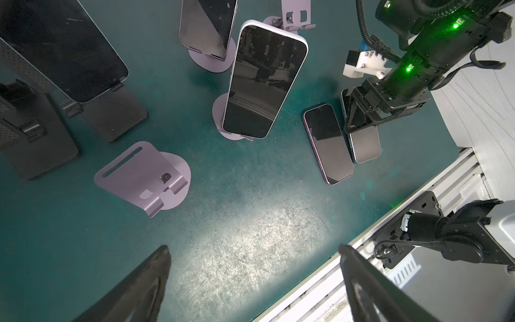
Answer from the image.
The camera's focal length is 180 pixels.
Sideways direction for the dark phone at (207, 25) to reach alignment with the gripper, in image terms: right.
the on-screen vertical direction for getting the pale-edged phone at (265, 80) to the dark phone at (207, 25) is up
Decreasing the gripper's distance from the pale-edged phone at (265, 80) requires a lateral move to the right.
